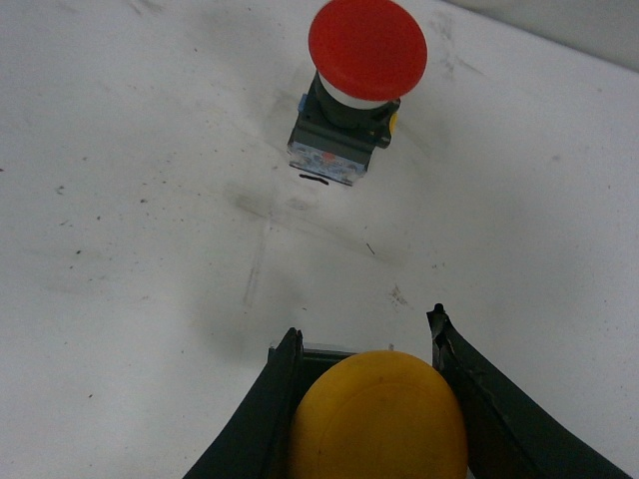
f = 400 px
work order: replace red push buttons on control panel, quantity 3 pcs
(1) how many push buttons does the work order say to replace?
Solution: the work order says to replace 3 pcs.
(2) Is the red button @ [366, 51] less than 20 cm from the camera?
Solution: Yes
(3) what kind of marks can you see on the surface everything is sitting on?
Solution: it has dark specks, scuffs and smudges scattered over it.
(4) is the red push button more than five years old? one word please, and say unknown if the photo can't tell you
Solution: unknown
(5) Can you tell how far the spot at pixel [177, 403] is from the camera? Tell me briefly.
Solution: About 15.7 cm from the camera.
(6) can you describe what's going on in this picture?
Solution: a red mushroom-style push button with a dark body is lying on a pale, dirty surface. at the bottom of the view, two dark gripper fingers sit on either side of a rounded yellow-orange object.
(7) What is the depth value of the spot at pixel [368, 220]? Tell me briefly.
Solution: It's roughly 18.9 cm from the lens.
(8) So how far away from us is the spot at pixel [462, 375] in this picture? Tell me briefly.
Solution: 8.3 cm or so.
